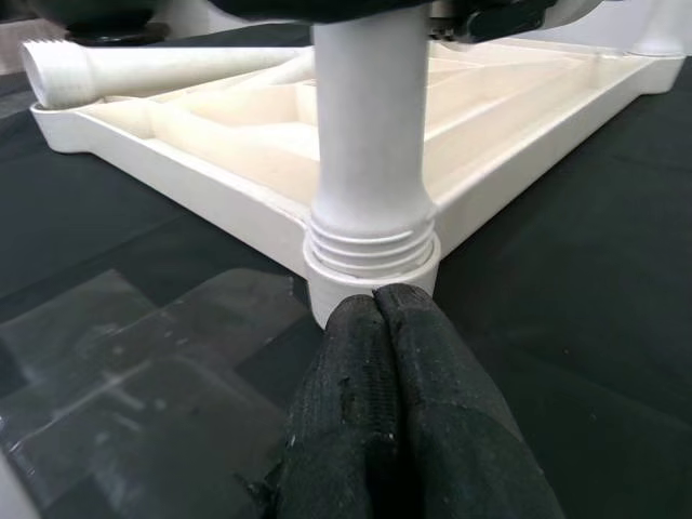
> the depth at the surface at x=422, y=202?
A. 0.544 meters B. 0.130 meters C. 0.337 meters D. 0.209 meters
B. 0.130 meters
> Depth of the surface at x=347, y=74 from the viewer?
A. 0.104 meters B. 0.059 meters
A. 0.104 meters
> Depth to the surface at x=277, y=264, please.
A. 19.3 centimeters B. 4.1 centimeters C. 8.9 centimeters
A. 19.3 centimeters
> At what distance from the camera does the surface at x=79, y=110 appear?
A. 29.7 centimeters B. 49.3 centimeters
A. 29.7 centimeters
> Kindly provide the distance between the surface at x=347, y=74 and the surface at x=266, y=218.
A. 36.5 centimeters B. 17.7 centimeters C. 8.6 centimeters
C. 8.6 centimeters
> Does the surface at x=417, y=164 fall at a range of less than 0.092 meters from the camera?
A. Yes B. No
B. No
